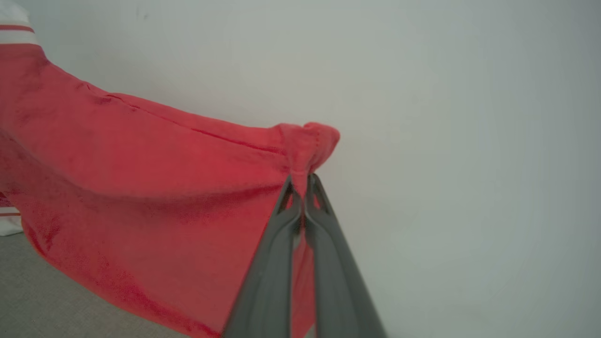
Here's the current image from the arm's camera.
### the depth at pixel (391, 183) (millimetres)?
about 245 millimetres

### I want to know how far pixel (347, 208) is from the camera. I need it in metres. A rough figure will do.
about 0.28 metres

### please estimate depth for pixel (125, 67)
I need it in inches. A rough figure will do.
about 11 inches

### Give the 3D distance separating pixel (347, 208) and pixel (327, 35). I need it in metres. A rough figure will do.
about 0.19 metres

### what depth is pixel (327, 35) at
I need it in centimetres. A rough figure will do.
about 20 centimetres

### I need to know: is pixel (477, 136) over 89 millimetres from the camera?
yep

